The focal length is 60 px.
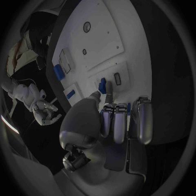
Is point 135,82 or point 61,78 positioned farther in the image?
point 61,78

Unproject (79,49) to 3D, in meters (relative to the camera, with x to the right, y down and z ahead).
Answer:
(-0.052, -0.106, 0.125)

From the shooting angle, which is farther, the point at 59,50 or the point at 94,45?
the point at 59,50

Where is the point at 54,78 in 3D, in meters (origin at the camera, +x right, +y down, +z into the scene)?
(-0.337, -0.121, 0.332)

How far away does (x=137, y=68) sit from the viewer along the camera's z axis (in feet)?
0.301

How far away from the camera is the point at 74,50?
0.459ft

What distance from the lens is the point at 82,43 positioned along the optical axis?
0.372ft

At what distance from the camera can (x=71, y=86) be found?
21.6 cm

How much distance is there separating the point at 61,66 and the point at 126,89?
248 millimetres

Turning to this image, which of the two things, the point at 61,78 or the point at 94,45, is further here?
the point at 61,78

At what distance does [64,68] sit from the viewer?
17.4cm

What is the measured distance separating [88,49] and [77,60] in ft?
0.191

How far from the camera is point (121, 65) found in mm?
100

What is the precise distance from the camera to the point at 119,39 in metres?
0.077

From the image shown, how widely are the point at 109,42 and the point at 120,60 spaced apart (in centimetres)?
3.7

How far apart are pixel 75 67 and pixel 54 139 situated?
0.962m

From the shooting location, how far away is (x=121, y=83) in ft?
0.383
